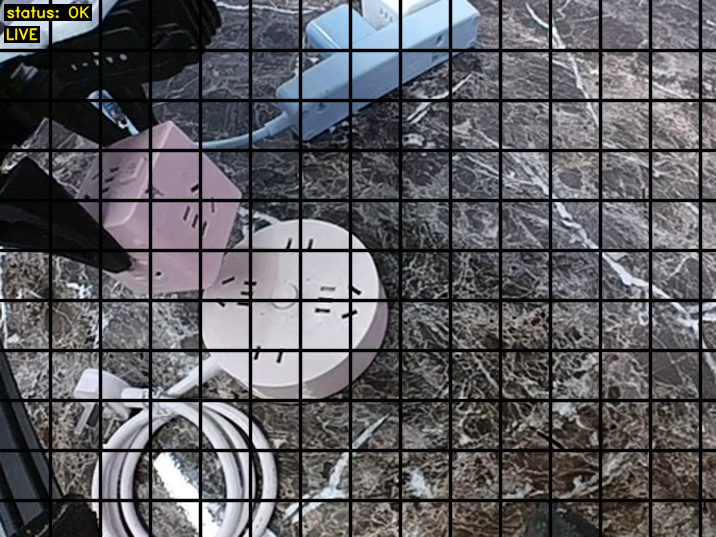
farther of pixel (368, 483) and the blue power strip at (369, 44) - the blue power strip at (369, 44)
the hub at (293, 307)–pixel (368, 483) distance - 10 cm
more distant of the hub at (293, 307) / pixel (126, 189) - the hub at (293, 307)
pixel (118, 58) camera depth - 13 cm
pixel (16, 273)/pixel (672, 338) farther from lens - pixel (16, 273)
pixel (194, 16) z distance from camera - 13 cm
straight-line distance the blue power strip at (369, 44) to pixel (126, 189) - 22 cm
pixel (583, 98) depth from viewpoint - 33 cm
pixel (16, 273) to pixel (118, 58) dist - 33 cm
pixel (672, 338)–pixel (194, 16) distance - 26 cm
